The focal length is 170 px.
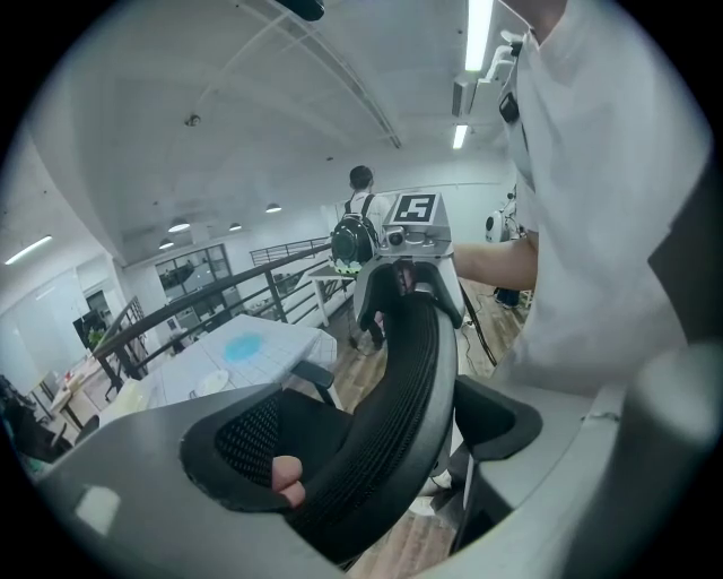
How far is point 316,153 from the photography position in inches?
155.92

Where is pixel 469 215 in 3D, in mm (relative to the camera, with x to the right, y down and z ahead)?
(2940, -2171, 4211)

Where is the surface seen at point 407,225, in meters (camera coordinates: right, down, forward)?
(0.055, -0.089, 0.218)

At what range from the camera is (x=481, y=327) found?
68.77 inches

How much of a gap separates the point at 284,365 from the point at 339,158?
612.3 cm

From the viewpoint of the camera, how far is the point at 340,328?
2.17m

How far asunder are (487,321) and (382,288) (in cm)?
217.3

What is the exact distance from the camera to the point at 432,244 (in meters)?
0.21

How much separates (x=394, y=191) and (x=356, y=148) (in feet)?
5.81

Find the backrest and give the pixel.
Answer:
(397, 395)

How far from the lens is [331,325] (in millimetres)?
2268

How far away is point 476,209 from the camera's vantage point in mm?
4084

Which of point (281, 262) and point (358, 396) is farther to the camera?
point (281, 262)

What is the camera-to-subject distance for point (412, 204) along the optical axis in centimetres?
22.3

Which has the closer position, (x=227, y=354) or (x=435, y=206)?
(x=435, y=206)

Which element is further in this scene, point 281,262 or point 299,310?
point 299,310

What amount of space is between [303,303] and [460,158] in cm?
533.0

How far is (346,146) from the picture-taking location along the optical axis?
12.997ft
